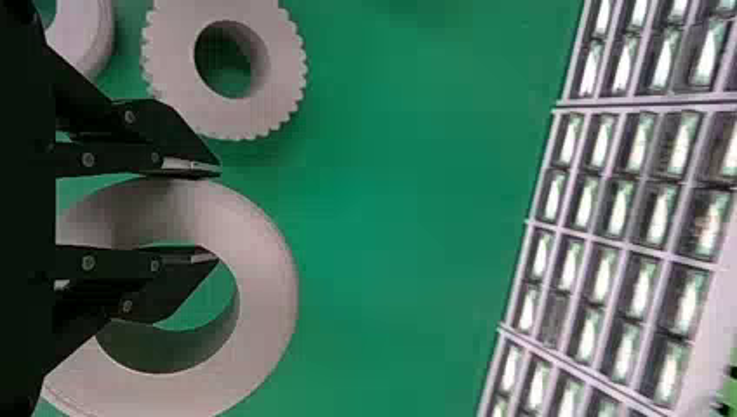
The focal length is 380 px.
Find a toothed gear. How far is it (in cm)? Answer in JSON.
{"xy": [232, 119], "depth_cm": 25.6}
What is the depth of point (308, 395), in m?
0.394
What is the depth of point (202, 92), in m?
0.244
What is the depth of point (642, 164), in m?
0.429
